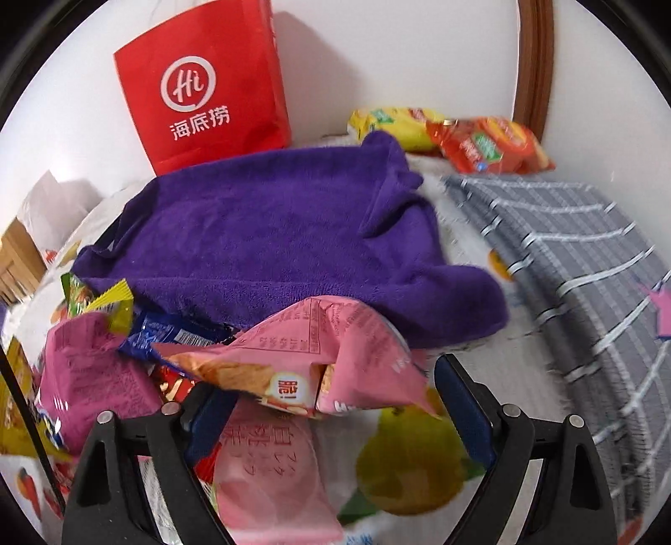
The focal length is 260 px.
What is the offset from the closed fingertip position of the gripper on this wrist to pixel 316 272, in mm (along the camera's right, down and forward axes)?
(-17, -45, 38)

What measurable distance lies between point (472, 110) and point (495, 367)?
0.497 meters

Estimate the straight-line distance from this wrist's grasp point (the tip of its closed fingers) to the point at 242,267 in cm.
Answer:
10.1

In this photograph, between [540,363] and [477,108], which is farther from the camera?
[477,108]

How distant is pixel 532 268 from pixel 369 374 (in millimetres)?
138

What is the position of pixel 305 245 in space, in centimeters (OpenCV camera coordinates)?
(-2.6, -2.9, 18.8)

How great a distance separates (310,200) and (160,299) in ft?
0.518

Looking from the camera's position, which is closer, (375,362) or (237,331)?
(375,362)

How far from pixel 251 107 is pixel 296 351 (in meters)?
0.330

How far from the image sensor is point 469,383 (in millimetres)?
82

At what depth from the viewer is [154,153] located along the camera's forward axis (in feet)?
0.920

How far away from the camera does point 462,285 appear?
0.119 metres

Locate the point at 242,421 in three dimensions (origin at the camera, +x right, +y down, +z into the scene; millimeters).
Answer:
(-40, 55, 88)

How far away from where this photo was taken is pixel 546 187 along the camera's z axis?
0.203 m

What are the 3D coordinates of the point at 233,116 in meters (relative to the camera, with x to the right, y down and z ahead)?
(-0.143, -0.224, 0.267)

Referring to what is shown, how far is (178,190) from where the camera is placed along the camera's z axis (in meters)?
0.272

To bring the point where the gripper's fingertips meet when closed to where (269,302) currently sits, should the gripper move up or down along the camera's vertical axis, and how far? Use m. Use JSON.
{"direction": "up", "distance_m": 0.028}

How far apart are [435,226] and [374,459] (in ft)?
0.458

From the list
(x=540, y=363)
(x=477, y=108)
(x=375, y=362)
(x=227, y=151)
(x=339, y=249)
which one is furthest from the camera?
(x=477, y=108)

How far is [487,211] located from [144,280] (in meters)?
0.254

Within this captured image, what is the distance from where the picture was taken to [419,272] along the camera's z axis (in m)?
0.116

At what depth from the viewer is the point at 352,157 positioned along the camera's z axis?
0.250 metres

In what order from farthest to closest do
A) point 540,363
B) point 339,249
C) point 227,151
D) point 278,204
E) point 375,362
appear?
point 227,151 > point 278,204 > point 339,249 > point 540,363 > point 375,362

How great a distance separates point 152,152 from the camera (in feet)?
0.915

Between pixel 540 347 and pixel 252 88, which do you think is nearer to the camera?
pixel 540 347

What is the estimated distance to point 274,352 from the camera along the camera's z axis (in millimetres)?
79

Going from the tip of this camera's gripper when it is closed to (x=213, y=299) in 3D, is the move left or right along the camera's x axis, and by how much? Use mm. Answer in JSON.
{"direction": "left", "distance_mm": 68}
